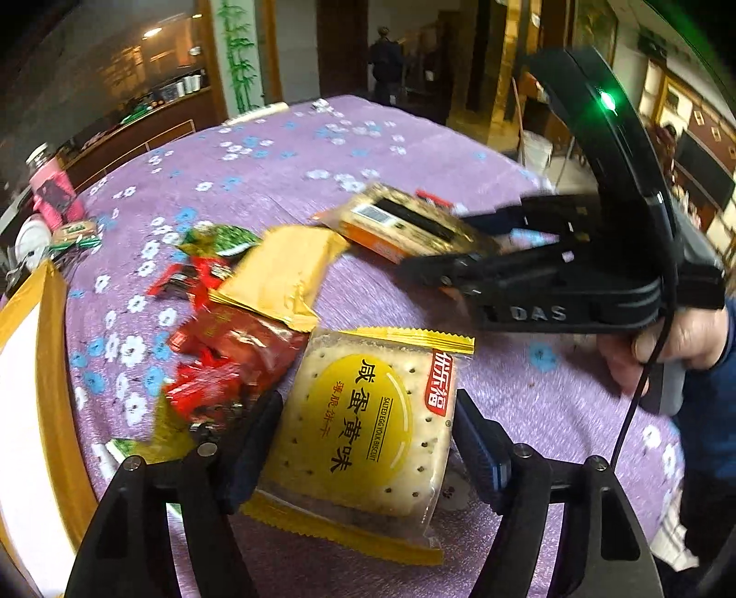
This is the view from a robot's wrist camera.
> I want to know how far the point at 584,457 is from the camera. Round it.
It's roughly 5 inches from the lens.
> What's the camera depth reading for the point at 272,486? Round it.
It's roughly 3 inches from the lens.
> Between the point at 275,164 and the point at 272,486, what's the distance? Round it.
Best guess: 14 inches.
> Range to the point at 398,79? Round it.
88 inches.
